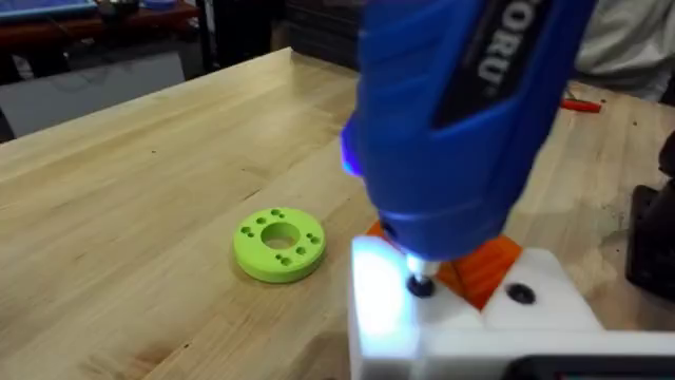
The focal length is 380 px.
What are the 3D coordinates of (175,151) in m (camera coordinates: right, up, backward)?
(-0.211, 0.056, -0.511)

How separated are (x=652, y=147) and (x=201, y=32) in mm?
2328

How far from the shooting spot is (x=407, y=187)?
11.2cm

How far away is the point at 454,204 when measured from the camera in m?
0.112

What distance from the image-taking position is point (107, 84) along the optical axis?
1.404 meters

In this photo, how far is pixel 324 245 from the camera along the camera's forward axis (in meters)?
0.373

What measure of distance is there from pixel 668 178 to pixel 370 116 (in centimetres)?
64.1

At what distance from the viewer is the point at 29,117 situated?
4.248ft

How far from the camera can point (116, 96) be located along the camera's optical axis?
1441 mm

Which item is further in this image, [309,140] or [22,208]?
[309,140]

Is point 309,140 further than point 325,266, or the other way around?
point 309,140

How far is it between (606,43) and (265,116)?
2.280ft

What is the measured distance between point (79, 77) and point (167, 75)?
29.8 centimetres

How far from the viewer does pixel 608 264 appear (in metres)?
0.404

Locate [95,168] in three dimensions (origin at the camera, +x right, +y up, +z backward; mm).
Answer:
(-292, 31, -469)

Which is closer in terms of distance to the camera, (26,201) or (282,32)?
(26,201)

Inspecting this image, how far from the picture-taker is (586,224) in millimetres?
454
